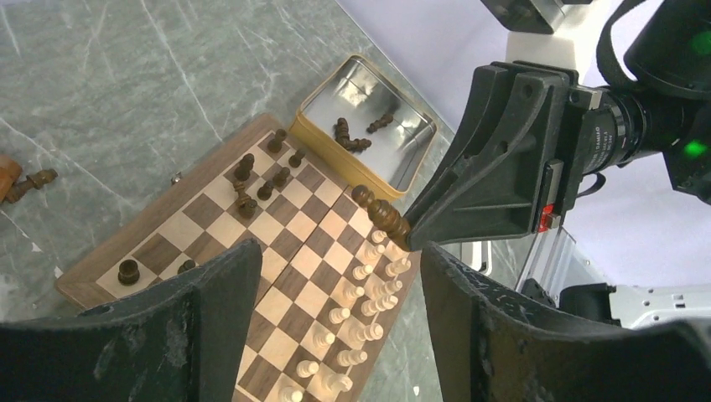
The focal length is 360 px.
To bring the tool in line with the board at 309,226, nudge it left.
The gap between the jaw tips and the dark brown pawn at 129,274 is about 25 cm.
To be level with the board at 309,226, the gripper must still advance 17 cm.
